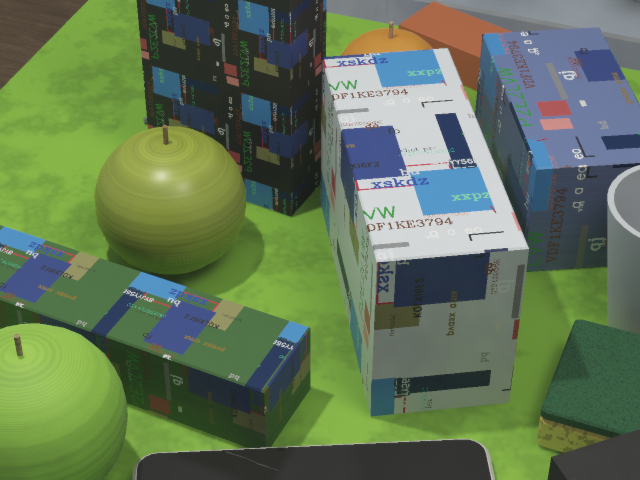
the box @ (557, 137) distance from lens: 27.7 in
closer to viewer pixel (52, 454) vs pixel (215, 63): pixel (52, 454)
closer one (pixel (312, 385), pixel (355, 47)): pixel (312, 385)
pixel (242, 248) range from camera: 29.2 in
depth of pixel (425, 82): 27.3 in
